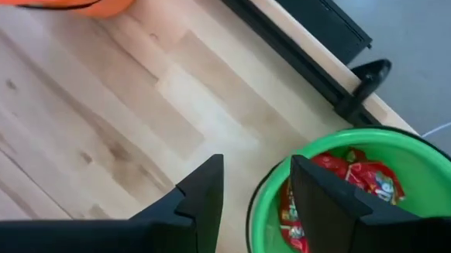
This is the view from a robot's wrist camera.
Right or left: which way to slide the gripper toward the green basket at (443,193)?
Relative to the gripper, the green basket is on the right.
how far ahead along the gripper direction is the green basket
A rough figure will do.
Projected onto the approach axis, the distance from the fingertips to the green basket comes to 67 mm.
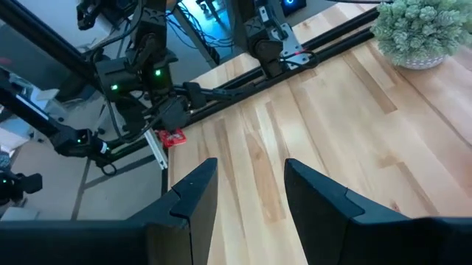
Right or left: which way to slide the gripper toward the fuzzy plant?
Relative to the gripper, the fuzzy plant is on the right.
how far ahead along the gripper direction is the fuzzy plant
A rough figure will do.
Projected onto the approach axis, the distance from the fingertips to the fuzzy plant comes to 328 mm.
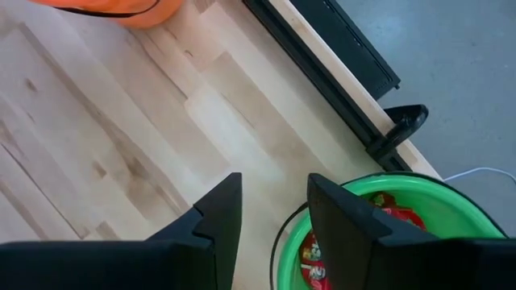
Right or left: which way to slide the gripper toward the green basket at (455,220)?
Relative to the gripper, the green basket is on the right.
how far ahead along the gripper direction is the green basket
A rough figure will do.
Projected onto the approach axis, the distance from the fingertips to the green basket comes to 70 mm.
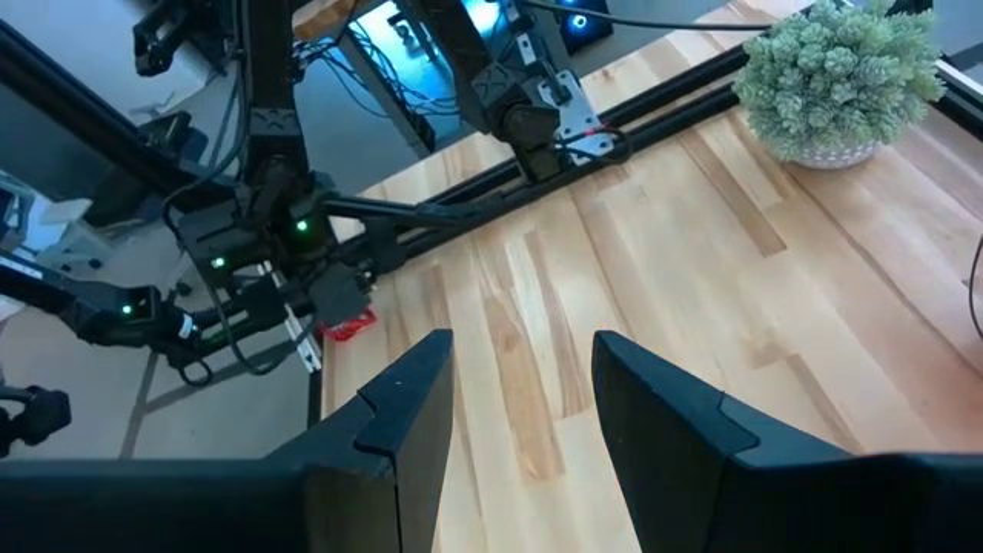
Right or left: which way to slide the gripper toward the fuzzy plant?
Relative to the gripper, the fuzzy plant is on the right.
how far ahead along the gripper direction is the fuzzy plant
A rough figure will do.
Projected onto the approach axis, the distance from the fingertips to the fuzzy plant comes to 339 mm.
